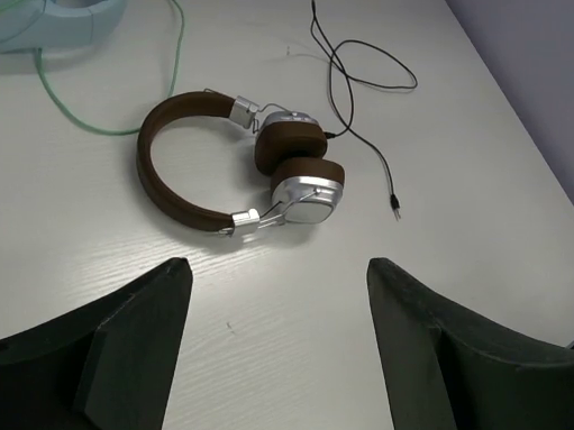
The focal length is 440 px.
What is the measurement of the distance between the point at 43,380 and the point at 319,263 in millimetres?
411

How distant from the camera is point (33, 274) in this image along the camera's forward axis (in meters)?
0.346

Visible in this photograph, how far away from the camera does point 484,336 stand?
0.079 metres

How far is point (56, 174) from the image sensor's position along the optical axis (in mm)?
389

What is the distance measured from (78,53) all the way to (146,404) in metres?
0.439

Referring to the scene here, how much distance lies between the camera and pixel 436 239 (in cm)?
56.1

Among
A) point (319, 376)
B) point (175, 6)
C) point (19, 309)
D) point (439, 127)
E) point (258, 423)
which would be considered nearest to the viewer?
point (19, 309)

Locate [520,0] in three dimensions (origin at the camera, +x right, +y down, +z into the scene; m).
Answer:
(0.420, -0.385, 0.777)

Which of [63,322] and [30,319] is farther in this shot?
[30,319]

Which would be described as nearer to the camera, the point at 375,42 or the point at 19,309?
the point at 19,309

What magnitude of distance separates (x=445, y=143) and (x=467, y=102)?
0.134 meters

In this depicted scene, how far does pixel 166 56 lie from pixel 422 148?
366mm

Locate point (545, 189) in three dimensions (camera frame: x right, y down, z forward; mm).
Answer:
(436, -44, 730)

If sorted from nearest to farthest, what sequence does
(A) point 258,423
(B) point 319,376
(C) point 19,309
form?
(C) point 19,309, (A) point 258,423, (B) point 319,376

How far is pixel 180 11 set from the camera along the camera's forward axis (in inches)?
21.14

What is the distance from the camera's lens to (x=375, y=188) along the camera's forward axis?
0.554 meters

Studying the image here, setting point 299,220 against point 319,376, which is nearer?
point 319,376

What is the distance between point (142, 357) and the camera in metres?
0.105

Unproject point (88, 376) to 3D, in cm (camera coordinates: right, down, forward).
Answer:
(-3.6, 2.9, 7.9)

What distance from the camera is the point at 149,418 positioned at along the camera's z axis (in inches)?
4.33

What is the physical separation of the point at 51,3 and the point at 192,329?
12.13 inches

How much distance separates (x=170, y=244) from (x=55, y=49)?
0.230 metres

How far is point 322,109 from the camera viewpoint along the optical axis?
572 mm
